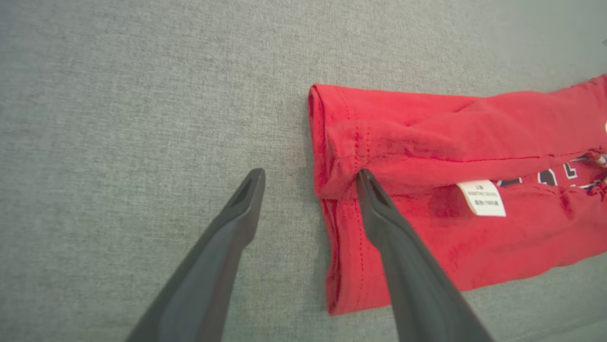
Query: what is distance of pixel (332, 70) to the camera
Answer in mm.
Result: approximately 154 mm
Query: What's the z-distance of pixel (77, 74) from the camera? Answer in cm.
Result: approximately 11.2 cm
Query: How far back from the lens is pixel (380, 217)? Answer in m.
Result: approximately 0.082 m
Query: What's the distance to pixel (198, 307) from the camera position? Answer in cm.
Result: approximately 5.7 cm
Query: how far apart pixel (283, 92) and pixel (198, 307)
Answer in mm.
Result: approximately 116 mm
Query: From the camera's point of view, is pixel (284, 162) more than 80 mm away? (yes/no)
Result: yes
